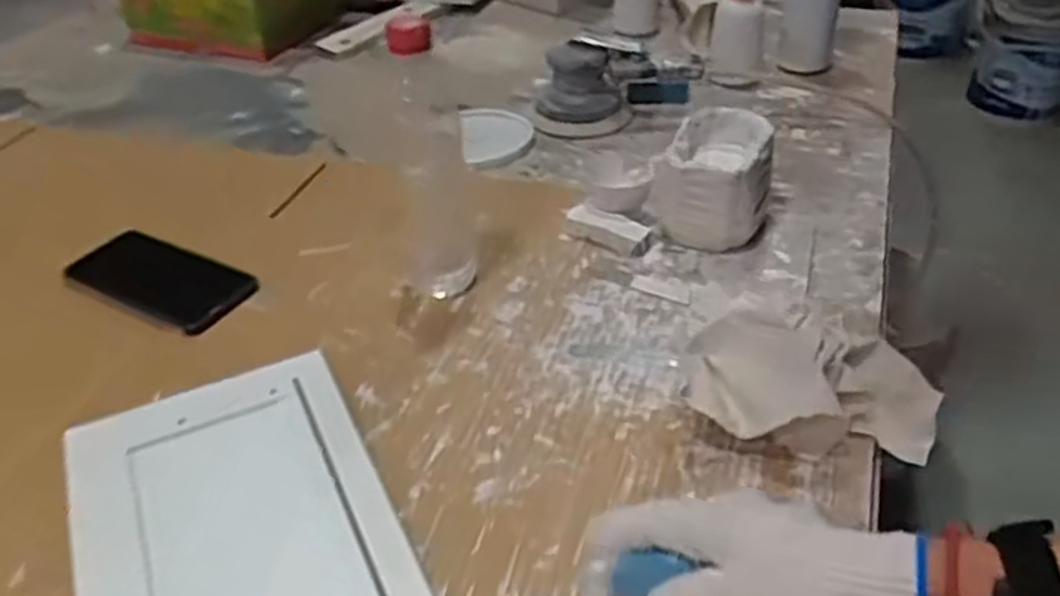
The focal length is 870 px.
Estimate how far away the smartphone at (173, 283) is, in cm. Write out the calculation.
Edges: (64, 269), (258, 289)
Real size across the line of sight ≈ 17.0 cm
Size in the image = √((258 − 64)² + (289 − 269)²) = 195 px
Depth = focal length × real size / size in the image = 870 × 17.0 / 195 = 75.8 cm
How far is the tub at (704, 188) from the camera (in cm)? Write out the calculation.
Edges: (711, 106), (711, 252)
Real size across the line of sight ≈ 12.6 cm
Size in the image = 252 − 106 = 146 px
Depth = focal length × real size / size in the image = 870 × 12.6 / 146 = 75.1 cm
